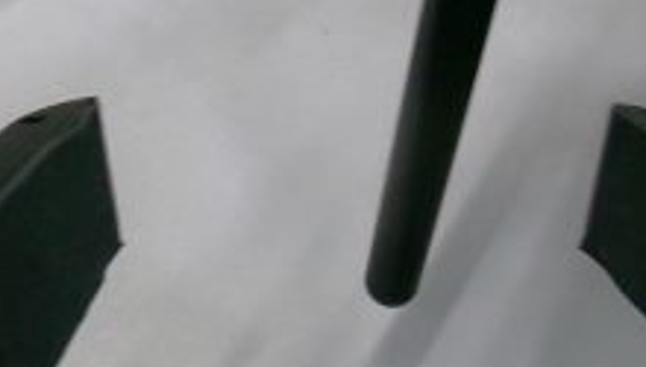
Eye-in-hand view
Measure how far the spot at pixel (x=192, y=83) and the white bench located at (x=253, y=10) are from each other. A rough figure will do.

approximately 4 centimeters

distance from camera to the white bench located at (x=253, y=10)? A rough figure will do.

approximately 22 centimeters

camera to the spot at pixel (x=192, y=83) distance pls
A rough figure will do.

approximately 20 centimeters

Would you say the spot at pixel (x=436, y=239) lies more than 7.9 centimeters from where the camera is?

yes

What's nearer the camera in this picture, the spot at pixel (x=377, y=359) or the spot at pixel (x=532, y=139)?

the spot at pixel (x=377, y=359)

